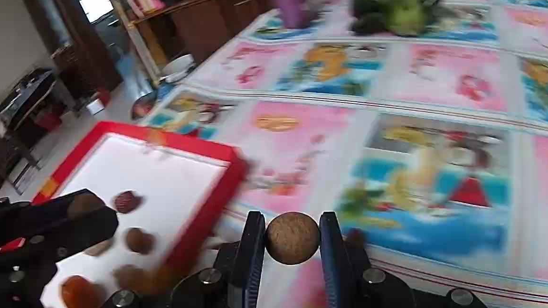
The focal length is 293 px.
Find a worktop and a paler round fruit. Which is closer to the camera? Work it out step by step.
Worktop: pixel (462, 89), depth ≈ 25.3 cm
Paler round fruit: pixel (293, 238), depth ≈ 10.8 cm
Compare the depths: 10.8 < 25.3
Closer: paler round fruit
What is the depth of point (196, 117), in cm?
35.7
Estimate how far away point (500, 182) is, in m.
0.170
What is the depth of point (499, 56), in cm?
27.4
